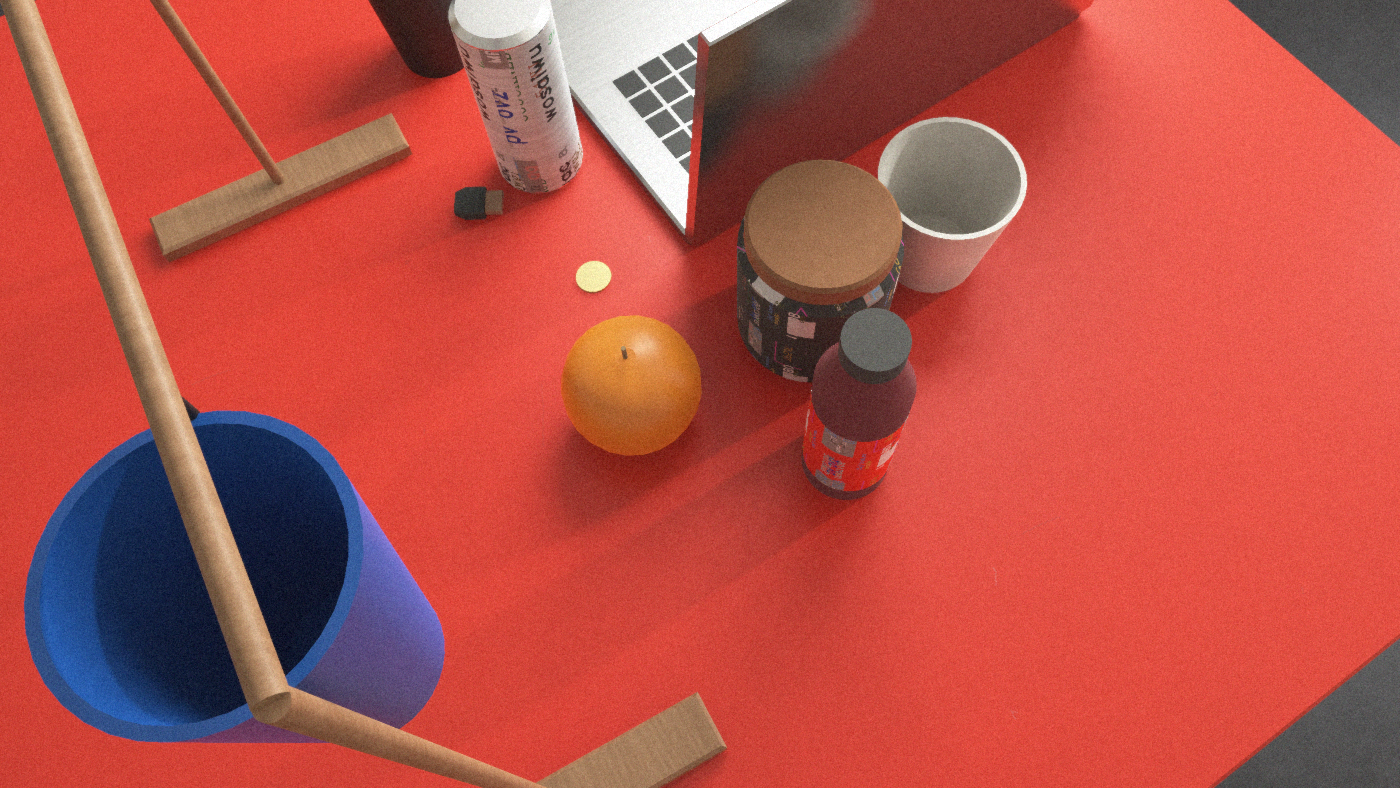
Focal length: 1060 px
Question: Please tell me whether the cup at pixel <156, 614> or the can at pixel <520, 89> is farther from the camera.
Answer: The can

Question: What's the range from the camera to the plug at pixel <478, 203>?
Answer: 64.4 cm

Question: What depth does the camera see the surface at <1051, 622> at?
Answer: 54.0 cm

Question: Q: distance between the surface at <1051, 622> and the can at pixel <520, 89>?
Answer: 39.3 cm

Question: From this vantage point, how far off is the surface at <977, 667>?
Answer: 53.2 cm

Question: Quick one: depth of the surface at <583, 760>?
Answer: 50.9 cm

Question: i need the depth for the surface at <834, 459>
Answer: 52.1 cm

Question: If you stretched a string from the plug at pixel <478, 203> straight to the cup at pixel <156, 614>, how long would it be?
Answer: 43.1 cm

